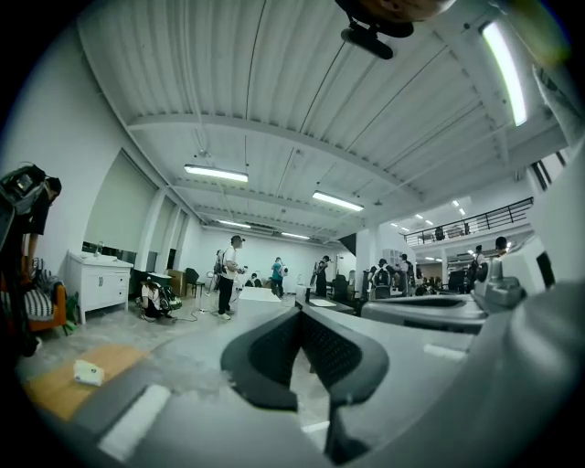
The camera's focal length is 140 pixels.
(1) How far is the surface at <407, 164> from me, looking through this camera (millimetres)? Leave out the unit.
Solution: 1725
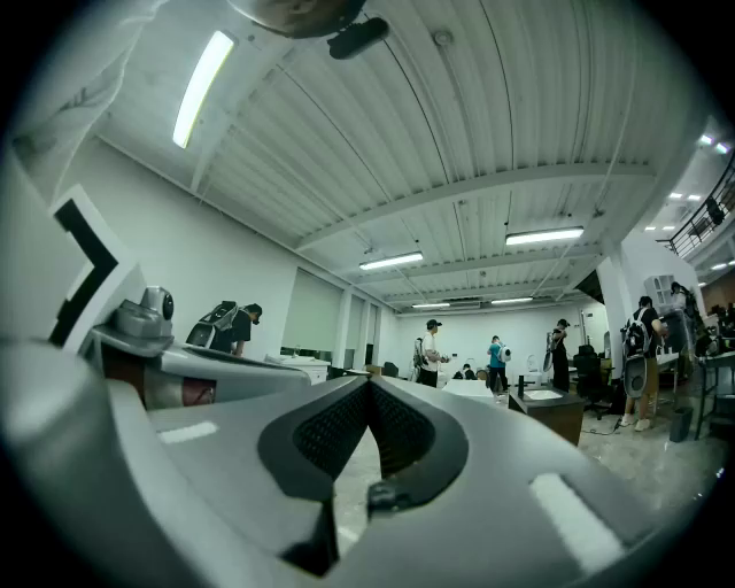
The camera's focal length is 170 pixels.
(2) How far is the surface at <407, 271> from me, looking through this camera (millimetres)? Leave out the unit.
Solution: 3761
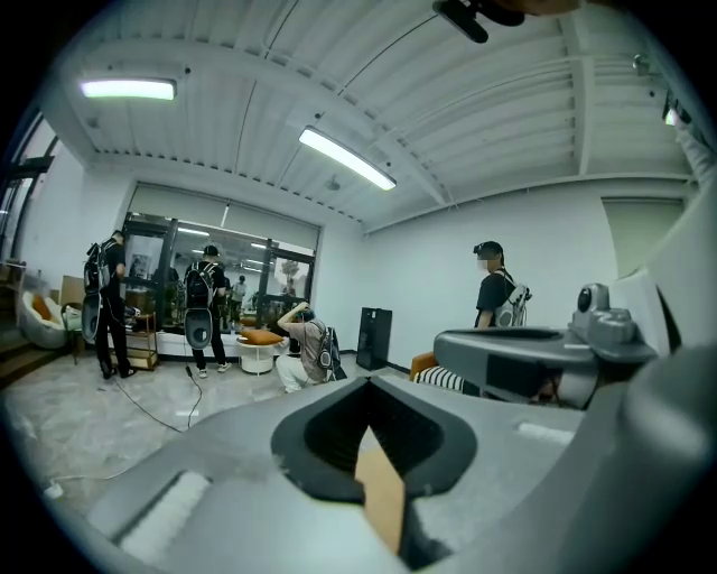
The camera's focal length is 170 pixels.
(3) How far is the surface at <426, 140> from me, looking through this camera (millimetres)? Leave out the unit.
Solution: 1372
